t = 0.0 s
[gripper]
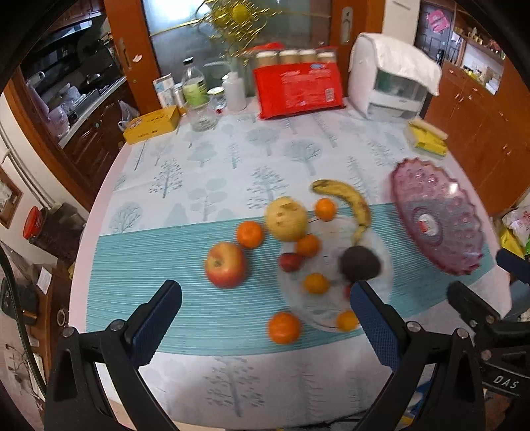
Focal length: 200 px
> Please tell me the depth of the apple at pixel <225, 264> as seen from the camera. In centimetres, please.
about 26.7 centimetres
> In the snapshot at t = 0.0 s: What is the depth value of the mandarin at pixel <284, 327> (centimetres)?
about 23.9 centimetres
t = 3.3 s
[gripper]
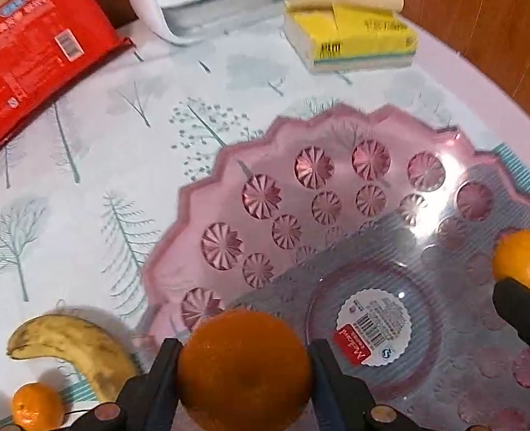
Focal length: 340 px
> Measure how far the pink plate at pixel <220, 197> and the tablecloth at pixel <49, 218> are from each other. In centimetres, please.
about 19.3 centimetres
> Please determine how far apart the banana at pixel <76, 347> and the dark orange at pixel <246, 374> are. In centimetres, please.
about 15.9 centimetres
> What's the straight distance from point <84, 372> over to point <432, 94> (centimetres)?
about 42.7 centimetres
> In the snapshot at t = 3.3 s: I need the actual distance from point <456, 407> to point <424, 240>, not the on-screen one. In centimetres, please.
about 12.2 centimetres
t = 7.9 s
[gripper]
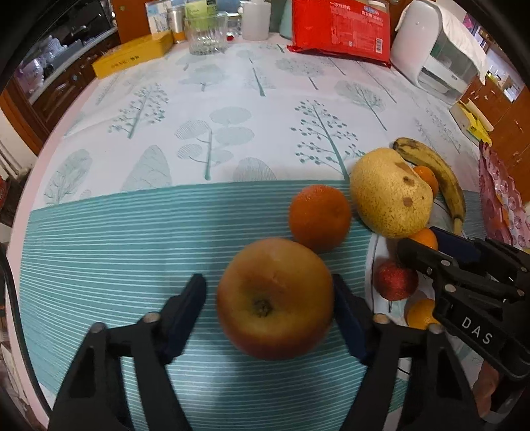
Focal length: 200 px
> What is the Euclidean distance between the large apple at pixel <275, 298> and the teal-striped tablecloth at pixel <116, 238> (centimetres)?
about 14.4 centimetres
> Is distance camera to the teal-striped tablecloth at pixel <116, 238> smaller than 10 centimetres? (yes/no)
no
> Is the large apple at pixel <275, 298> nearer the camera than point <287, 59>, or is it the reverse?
the large apple at pixel <275, 298>
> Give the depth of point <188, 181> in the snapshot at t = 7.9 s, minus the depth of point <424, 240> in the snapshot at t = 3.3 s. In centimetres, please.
-7.0 centimetres
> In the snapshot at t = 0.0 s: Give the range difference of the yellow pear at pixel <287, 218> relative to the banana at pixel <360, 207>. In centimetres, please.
about -5.0 centimetres
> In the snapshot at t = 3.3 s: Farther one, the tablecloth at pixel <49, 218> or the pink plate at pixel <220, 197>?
the tablecloth
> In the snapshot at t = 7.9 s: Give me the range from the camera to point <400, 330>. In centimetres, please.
about 6.1 centimetres
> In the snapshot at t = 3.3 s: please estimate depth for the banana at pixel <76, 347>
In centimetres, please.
about 18.8 centimetres
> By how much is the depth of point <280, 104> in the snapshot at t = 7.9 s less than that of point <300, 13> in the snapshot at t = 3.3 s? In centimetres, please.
12.9 centimetres
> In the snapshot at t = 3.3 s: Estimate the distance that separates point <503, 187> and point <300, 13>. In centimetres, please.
about 28.2 centimetres
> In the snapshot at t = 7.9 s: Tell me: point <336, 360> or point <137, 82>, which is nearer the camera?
point <336, 360>
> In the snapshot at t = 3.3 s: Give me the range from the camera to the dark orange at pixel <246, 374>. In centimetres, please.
about 8.9 centimetres
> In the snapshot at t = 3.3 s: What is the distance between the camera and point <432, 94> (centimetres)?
about 34.4 centimetres
